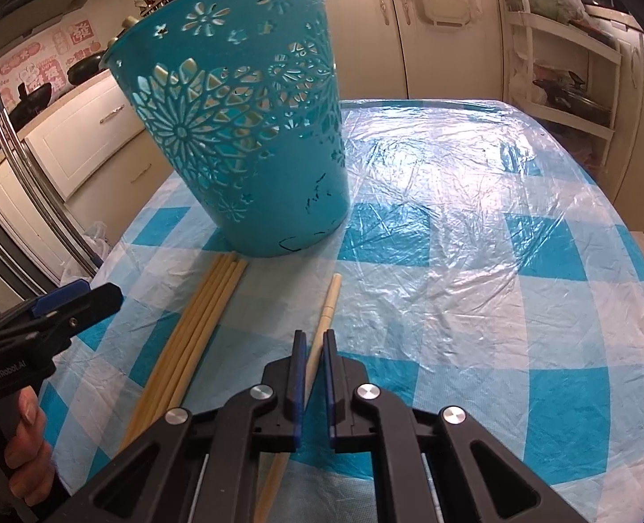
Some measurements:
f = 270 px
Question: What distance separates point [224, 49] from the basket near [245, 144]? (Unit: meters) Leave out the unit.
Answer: 0.047

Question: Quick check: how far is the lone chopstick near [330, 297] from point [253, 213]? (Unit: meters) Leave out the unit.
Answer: 0.063

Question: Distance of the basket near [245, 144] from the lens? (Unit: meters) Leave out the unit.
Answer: 0.115

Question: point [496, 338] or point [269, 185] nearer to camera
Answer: point [496, 338]

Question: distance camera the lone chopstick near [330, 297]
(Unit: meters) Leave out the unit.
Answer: 0.148

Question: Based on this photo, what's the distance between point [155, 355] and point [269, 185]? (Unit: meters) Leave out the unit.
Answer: 0.126

